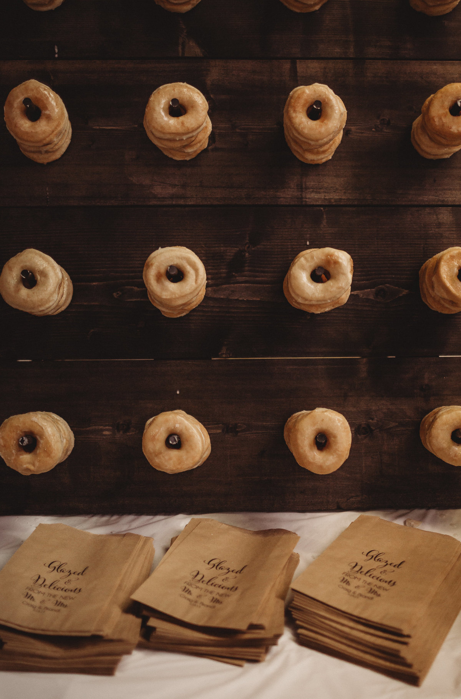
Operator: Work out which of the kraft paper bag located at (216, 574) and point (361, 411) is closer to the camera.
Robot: The kraft paper bag located at (216, 574) is closer to the camera.
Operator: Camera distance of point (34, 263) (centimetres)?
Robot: Around 67.3 cm.
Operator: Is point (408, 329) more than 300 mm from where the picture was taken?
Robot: Yes
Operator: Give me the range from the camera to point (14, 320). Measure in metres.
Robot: Roughly 0.731 m.
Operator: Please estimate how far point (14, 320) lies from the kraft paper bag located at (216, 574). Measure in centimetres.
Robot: roughly 42.4 cm
